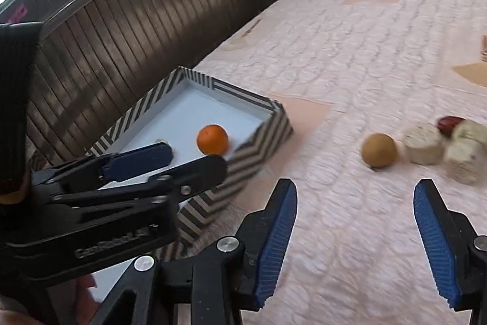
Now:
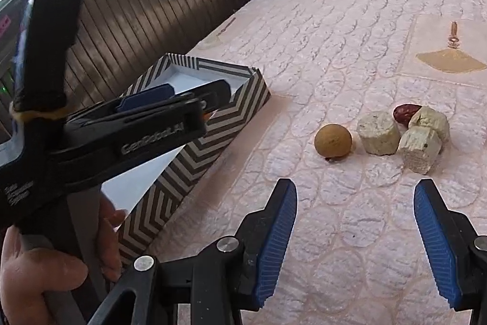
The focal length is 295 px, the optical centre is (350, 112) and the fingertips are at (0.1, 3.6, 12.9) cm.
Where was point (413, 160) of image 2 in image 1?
[456, 170]
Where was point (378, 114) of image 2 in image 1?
[422, 125]
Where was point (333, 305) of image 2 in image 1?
[385, 311]
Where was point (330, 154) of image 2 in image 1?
[376, 163]
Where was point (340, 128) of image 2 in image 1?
[386, 138]
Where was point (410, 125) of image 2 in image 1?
[454, 137]
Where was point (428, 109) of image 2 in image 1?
[472, 122]
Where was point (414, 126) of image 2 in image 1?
[459, 138]
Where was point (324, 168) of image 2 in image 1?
[369, 177]
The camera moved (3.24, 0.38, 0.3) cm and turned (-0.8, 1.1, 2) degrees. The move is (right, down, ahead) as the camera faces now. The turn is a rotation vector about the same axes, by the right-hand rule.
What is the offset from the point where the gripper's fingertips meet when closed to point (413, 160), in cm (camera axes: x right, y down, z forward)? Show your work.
Match in image 1: (456, 170)
Lens distortion: too large to triangulate
Depth by eye ≈ 20.1 cm
Right of the camera ≈ 4.4 cm
Down from the camera ≈ 3.4 cm
Offset = (right, down, depth) − fingertips = (4.4, 3.4, 20.1) − (0.1, 3.6, 12.9) = (4.3, -0.2, 7.2) cm
Would closing now pinch that exact spot? no
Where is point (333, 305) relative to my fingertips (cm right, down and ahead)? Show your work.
Match in image 1: (385, 311)
Lens distortion: too large to triangulate
Depth by eye ≈ 14.8 cm
Right of the camera ≈ -1.0 cm
Down from the camera ≈ 11.4 cm
Offset = (right, down, depth) − fingertips = (-1.0, 11.4, 14.8) − (0.1, 3.6, 12.9) = (-1.1, 7.8, 1.9) cm
Would closing now pinch that exact spot? no
